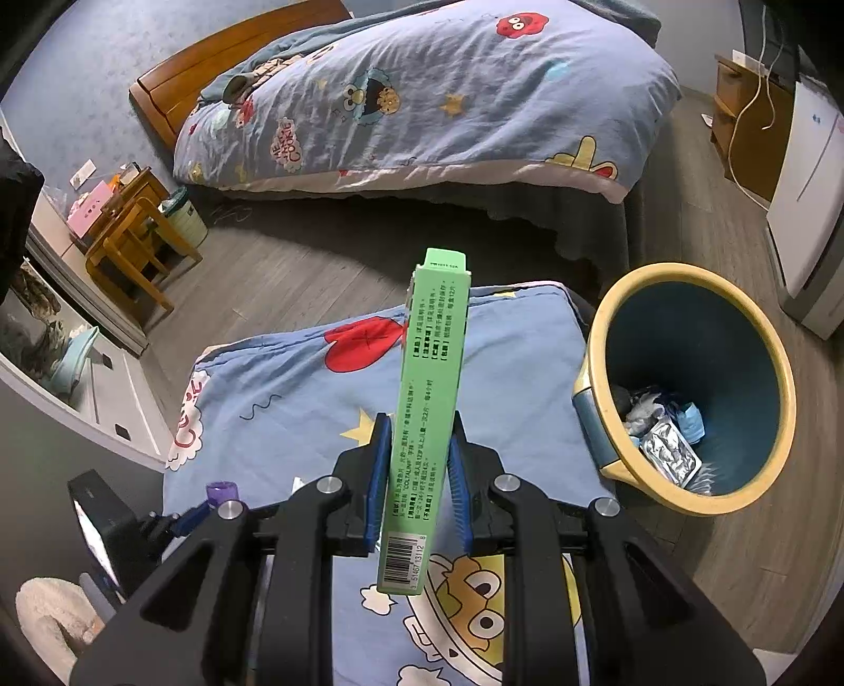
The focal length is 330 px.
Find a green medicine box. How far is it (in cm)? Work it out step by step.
Pixel: (438, 294)
Opposite edges: (394, 419), (452, 425)
Size in the image = √((452 − 394)² + (425 − 419)²) = 58 px
Physical size ≈ 1.8 cm
Depth = focal length × physical size / size in the image = 330 × 1.8 / 58 = 10.2 cm
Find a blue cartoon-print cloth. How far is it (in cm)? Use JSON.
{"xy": [270, 410], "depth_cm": 34.2}
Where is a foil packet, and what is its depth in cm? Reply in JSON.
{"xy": [663, 444], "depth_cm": 32.2}
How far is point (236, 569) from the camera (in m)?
0.049
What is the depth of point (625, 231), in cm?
40.7
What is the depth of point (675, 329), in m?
0.311
